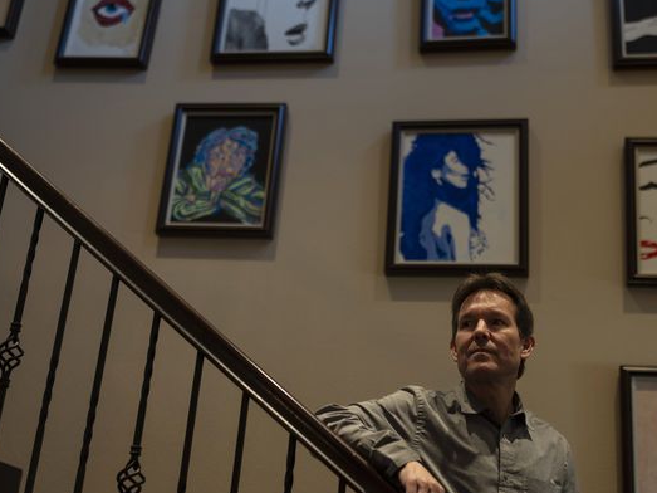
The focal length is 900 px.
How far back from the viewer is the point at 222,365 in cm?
219

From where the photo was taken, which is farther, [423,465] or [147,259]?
[147,259]

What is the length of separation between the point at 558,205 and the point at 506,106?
0.48 metres

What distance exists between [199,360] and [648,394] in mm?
1652

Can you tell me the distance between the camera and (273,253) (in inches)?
138

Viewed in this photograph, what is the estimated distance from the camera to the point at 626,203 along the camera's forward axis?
132 inches

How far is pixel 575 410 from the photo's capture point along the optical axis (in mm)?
3100

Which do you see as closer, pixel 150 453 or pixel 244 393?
pixel 244 393

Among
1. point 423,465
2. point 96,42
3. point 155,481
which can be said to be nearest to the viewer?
point 423,465

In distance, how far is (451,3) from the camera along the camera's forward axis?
379 centimetres

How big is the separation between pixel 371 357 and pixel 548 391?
2.10 feet

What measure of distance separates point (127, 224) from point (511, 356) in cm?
198

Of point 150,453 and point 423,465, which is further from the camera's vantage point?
point 150,453

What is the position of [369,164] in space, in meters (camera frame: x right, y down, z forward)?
(0.17, -0.33, 3.60)

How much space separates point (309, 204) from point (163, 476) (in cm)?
117

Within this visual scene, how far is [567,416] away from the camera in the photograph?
3.10 meters

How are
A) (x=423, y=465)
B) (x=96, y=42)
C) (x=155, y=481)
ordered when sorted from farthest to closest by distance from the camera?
1. (x=96, y=42)
2. (x=155, y=481)
3. (x=423, y=465)

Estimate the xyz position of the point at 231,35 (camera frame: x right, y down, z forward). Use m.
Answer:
(-0.42, -0.91, 3.91)

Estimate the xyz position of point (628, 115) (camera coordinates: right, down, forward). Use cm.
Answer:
(117, -51, 349)

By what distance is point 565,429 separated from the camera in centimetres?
308

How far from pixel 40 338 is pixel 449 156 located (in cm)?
175

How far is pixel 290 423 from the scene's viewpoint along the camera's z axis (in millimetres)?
2068

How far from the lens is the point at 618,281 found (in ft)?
10.7
